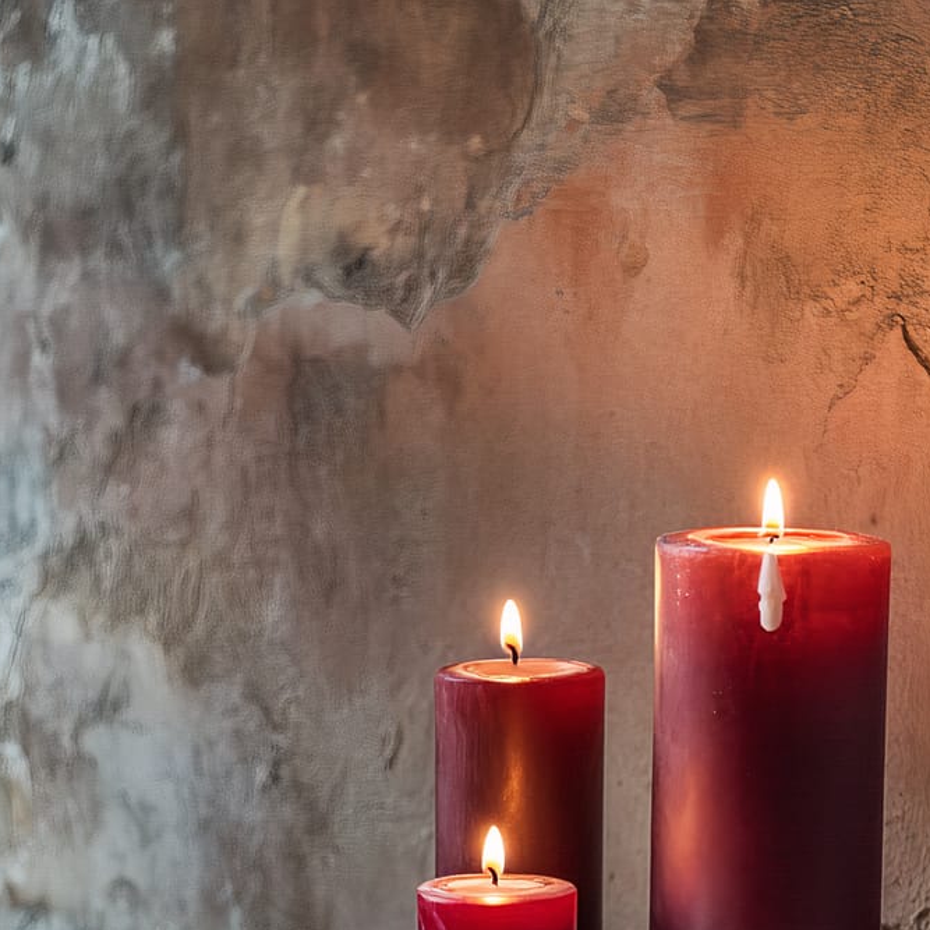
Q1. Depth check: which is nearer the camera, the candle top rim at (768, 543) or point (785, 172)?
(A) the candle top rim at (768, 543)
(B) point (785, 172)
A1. A

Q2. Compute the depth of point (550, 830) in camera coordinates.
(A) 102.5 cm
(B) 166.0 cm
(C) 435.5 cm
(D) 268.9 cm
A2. A

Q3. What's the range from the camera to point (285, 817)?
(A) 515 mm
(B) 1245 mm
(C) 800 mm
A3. B

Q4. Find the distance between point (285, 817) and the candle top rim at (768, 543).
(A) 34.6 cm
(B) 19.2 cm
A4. A

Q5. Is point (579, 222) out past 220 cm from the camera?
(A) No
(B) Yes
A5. A

